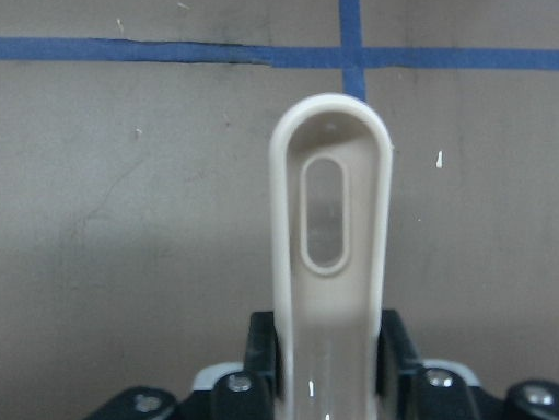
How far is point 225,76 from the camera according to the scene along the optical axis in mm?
229

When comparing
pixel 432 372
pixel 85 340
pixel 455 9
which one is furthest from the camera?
pixel 455 9

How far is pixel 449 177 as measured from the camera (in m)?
0.235

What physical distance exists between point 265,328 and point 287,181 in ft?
0.136

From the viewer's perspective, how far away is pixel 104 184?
0.223 meters

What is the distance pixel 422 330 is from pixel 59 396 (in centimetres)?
15.9

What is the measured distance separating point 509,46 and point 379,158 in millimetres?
147

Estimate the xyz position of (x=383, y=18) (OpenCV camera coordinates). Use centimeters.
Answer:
(4.8, -8.9, 23.7)

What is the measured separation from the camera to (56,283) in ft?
0.718

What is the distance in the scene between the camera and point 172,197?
224 mm

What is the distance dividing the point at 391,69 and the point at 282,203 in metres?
0.129

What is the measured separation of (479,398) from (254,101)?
6.35 inches

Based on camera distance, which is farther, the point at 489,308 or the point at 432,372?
the point at 489,308

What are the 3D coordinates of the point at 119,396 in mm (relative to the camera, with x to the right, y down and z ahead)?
(-33, 38, 105)

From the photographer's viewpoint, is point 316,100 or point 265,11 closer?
point 316,100

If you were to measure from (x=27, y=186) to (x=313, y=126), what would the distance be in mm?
144

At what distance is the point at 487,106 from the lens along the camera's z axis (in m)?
0.238

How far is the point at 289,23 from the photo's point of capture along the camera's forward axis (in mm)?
233

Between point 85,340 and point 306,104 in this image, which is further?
point 85,340

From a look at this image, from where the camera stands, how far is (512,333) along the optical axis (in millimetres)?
232

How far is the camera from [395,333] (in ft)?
0.449

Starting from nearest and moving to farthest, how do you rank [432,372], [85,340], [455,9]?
[432,372]
[85,340]
[455,9]

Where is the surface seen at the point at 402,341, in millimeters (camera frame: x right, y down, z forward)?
(32, 34, 132)
